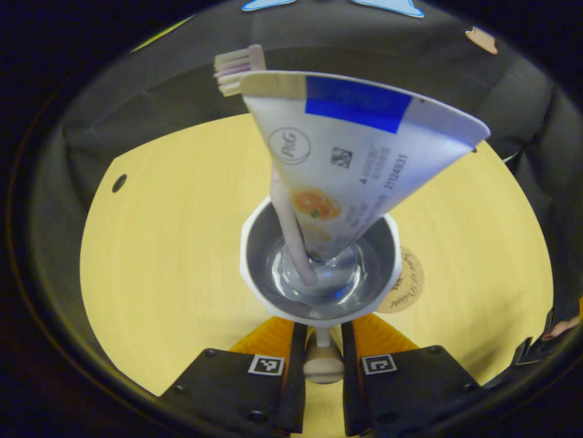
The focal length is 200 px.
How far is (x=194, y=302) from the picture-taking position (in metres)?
0.21

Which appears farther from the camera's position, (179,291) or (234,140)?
(234,140)

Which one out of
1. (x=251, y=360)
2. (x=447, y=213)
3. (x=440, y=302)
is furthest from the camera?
(x=447, y=213)

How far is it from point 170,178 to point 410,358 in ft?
1.40

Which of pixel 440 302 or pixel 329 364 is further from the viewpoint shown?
pixel 440 302

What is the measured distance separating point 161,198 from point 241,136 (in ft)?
0.67

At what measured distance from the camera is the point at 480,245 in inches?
8.14

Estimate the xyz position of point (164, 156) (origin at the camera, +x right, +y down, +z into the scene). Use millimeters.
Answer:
(-305, -165, 364)

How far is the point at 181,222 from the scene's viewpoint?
10.65 inches

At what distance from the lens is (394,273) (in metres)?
0.09

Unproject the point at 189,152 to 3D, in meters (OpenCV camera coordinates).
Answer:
(-0.224, -0.158, 0.352)

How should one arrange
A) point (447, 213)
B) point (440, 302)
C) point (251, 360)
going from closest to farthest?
1. point (251, 360)
2. point (440, 302)
3. point (447, 213)

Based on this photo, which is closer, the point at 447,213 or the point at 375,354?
the point at 375,354

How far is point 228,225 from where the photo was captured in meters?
0.26

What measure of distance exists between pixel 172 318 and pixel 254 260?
225 millimetres

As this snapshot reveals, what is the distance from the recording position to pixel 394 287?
202mm

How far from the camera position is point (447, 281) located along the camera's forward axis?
7.63 inches

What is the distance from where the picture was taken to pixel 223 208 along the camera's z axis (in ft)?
0.90

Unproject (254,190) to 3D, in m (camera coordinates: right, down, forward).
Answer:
(-0.057, -0.049, 0.284)

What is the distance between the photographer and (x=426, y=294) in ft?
0.63

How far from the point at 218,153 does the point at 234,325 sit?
322 mm

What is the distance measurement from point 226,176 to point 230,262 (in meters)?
0.16

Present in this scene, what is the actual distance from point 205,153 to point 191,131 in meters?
0.14
